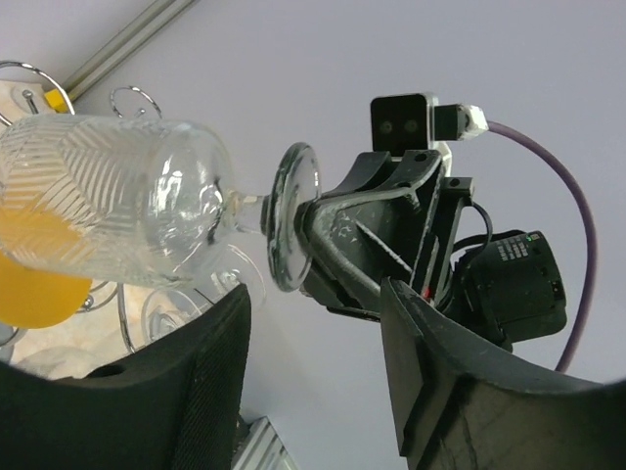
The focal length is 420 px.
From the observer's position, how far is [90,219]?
14.6 cm

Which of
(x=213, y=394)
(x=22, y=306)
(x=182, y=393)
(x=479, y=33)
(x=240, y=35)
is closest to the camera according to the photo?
(x=182, y=393)

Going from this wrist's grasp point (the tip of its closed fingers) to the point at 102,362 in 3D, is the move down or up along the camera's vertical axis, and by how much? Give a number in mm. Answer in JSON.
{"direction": "down", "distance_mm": 165}

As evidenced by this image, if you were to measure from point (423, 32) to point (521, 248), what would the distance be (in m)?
0.455

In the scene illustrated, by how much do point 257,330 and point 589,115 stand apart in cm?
65.0

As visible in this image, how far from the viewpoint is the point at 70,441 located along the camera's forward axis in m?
0.044

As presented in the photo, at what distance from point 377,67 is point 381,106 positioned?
404 millimetres

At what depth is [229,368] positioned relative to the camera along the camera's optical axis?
0.104 m

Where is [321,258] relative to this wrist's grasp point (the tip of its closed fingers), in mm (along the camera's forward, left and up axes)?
(28, -1, 10)

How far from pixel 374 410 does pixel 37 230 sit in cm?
75.0

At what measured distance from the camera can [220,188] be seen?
15.7cm

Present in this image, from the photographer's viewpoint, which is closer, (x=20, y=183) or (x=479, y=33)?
(x=20, y=183)

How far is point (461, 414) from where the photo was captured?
6.6 centimetres

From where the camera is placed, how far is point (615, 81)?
21.97 inches

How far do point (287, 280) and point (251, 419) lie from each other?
788 mm

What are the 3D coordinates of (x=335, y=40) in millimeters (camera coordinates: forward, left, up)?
(655, -36, 302)

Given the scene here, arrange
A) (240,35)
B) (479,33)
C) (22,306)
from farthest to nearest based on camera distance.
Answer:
(240,35)
(479,33)
(22,306)

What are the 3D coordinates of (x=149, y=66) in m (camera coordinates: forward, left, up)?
(0.746, 0.288, 0.297)

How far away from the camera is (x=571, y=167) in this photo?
596 millimetres

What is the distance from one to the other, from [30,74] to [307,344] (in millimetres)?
661

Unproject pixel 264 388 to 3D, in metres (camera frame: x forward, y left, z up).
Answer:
(0.846, 0.097, -0.307)

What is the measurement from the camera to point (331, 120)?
686mm

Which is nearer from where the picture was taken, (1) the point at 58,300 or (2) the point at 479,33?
(1) the point at 58,300

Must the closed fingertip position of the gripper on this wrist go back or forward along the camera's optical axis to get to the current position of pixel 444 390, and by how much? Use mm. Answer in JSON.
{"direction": "back", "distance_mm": 76}

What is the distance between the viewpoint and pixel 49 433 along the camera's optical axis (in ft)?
0.133

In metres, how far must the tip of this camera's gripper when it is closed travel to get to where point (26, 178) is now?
0.112
